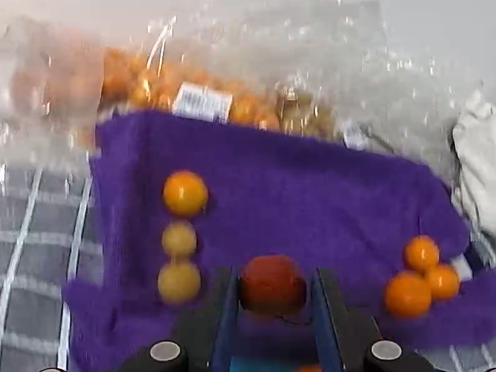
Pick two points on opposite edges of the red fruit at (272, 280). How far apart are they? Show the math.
Real span ~ 2.0 cm
Endpoints: (272, 255), (272, 316)
Apparent span = 316 - 255 = 61 px
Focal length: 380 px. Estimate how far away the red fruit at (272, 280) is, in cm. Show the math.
Depth = focal length * real span / apparent span = 380 * 2.0 / 61 = 12.5 cm
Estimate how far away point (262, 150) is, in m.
0.367
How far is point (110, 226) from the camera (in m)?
0.233
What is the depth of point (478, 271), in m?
0.336
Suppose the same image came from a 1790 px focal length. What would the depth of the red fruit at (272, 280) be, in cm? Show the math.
Depth = focal length * real span / apparent span = 1790 * 2.0 / 61 = 58.7 cm
